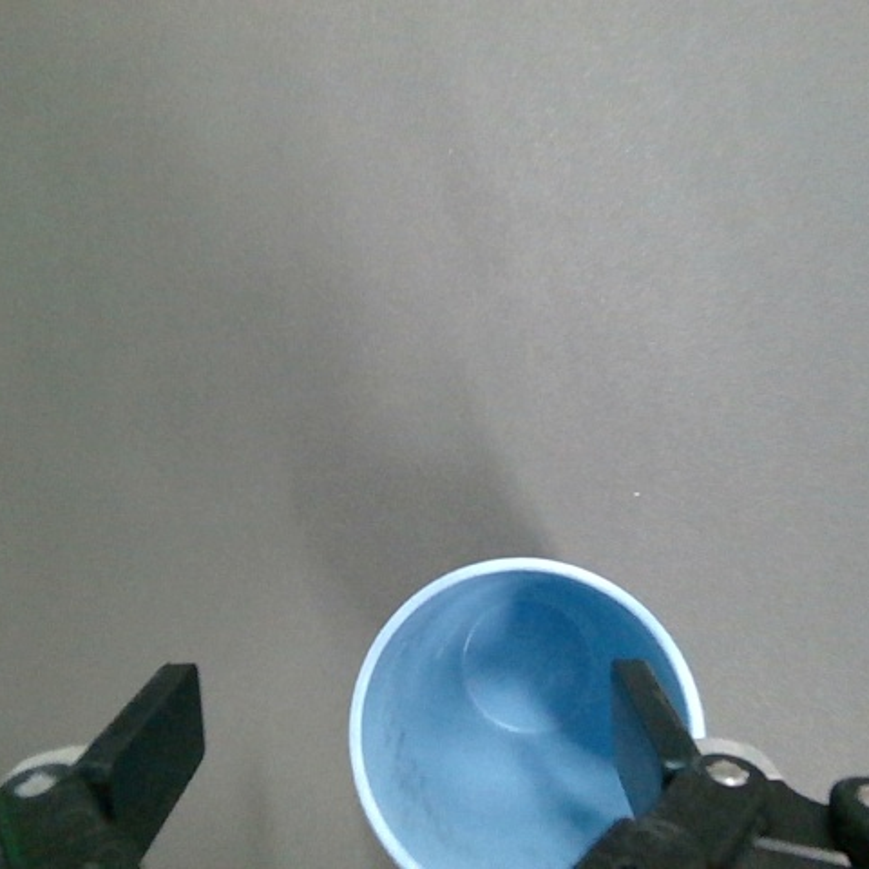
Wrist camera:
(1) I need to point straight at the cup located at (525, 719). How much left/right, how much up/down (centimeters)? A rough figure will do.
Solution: Right 4 centimetres, then down 4 centimetres
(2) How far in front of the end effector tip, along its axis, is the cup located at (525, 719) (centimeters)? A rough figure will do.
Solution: Approx. 8 centimetres
